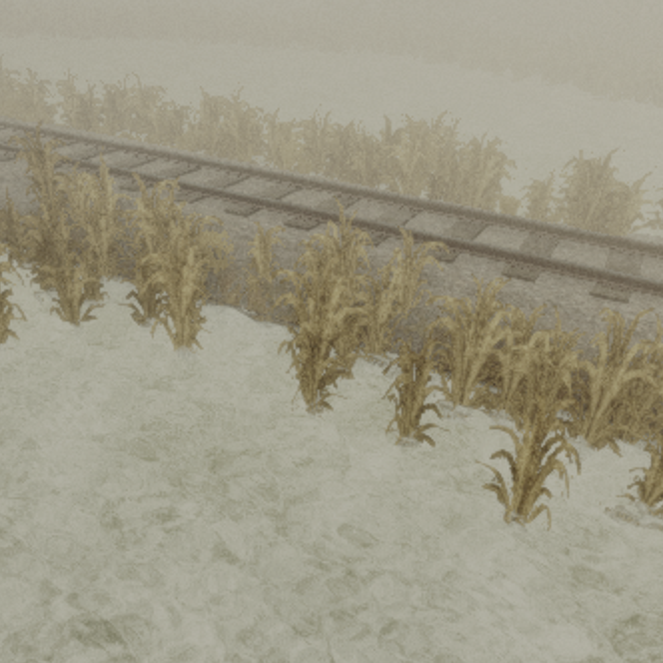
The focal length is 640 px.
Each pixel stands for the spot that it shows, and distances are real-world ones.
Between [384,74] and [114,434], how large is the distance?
1289 inches

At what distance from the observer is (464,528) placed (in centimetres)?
656

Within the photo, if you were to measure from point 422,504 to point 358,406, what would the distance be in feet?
6.16

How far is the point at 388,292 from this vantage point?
27.5 feet

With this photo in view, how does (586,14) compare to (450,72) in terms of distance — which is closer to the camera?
(450,72)

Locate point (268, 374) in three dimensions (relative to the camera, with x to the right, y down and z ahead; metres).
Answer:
(-0.91, 0.62, 8.87)

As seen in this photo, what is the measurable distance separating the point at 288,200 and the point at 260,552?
7649 millimetres

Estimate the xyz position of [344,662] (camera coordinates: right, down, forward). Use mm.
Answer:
(96, 2729, 5080)

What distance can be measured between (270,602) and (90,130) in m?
15.4

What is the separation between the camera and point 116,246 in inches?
398

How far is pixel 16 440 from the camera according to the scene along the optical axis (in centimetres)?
715

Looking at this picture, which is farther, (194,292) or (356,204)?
(356,204)

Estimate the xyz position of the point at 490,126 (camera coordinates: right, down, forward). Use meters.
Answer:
(5.76, -7.48, 24.89)

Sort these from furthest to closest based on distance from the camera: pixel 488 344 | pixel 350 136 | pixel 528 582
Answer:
1. pixel 350 136
2. pixel 488 344
3. pixel 528 582

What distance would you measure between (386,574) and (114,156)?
38.3ft

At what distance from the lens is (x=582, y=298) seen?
9109 millimetres

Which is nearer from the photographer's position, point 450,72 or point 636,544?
point 636,544

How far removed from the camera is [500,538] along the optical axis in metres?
6.48

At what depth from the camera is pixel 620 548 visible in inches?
256

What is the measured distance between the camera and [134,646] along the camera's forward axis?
501 centimetres

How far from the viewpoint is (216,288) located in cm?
991

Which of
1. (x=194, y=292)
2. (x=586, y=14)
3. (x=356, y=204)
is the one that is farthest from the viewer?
(x=586, y=14)
